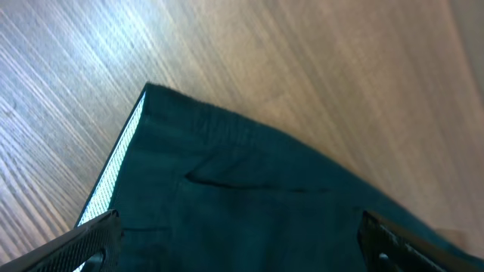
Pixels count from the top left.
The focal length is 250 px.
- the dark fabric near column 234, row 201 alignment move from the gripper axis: left by 1 cm and down by 9 cm
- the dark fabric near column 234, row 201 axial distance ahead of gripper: 12 cm
